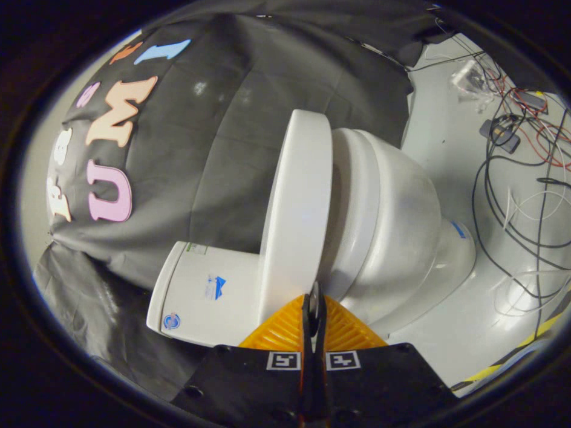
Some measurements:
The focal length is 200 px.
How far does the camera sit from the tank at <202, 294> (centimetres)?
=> 41 centimetres
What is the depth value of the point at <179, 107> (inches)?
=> 22 inches
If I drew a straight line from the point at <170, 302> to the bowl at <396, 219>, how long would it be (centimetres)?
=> 49 centimetres
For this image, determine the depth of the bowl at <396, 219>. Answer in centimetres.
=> 13 centimetres
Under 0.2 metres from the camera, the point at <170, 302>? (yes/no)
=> No
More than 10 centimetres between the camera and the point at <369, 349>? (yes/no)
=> No
